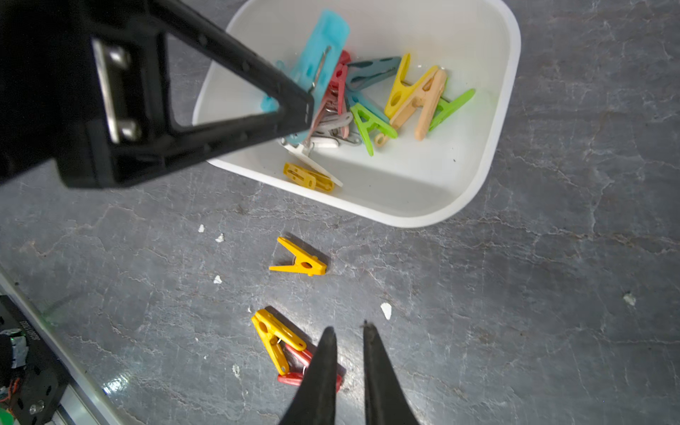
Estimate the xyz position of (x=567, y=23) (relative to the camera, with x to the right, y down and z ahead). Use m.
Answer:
(0.191, -0.146, 0.205)

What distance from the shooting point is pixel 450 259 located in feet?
0.64

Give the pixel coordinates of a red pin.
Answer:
[293,377]

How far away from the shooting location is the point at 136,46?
7.0 centimetres

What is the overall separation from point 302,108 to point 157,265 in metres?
0.29

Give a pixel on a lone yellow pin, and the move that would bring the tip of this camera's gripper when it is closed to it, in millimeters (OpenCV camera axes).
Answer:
(299, 261), offset (-42, -3, 126)

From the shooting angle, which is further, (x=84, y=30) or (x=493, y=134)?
(x=493, y=134)

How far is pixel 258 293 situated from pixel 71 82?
0.21 metres

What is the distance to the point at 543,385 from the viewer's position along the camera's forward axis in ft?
0.54

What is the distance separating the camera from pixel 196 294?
0.26 meters

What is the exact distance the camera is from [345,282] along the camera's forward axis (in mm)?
216

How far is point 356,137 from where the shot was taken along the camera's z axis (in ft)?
0.77

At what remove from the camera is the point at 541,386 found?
0.541 feet

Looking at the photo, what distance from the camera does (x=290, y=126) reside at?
11.1 cm

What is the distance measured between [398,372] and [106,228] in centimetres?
40.1

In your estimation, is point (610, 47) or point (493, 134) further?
point (610, 47)

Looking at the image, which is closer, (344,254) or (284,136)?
(284,136)

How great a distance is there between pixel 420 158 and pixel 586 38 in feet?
0.53

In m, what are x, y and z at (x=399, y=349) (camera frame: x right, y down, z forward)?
(0.045, 0.108, 0.194)
